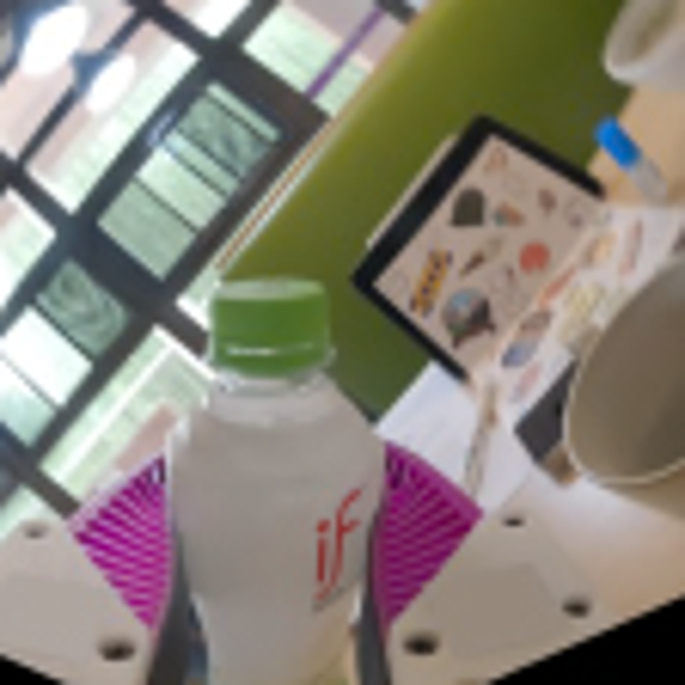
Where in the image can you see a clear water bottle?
(272, 486)

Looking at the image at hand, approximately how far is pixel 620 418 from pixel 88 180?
10.378 ft

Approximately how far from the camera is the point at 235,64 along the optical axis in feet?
9.065

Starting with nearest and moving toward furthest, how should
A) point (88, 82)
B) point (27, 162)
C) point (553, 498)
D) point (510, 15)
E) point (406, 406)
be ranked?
point (553, 498)
point (406, 406)
point (510, 15)
point (88, 82)
point (27, 162)

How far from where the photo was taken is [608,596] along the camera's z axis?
0.699 feet

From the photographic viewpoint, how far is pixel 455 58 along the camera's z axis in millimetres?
1017

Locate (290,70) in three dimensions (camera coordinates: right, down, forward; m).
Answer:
(-0.278, -1.568, 2.815)

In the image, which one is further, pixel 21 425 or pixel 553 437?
pixel 21 425

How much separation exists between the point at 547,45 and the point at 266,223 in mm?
759

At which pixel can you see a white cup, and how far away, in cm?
[681,370], 21.8 cm

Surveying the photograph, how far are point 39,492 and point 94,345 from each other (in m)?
1.017

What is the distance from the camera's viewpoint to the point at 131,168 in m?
2.798

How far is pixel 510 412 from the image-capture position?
1.369 feet

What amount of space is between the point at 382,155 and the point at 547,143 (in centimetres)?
37.3

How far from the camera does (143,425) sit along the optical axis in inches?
120.07

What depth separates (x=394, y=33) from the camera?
286.4cm

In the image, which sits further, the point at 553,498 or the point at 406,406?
the point at 406,406

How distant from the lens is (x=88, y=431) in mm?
2956

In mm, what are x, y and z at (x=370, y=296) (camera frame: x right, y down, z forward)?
(31, -50, 594)
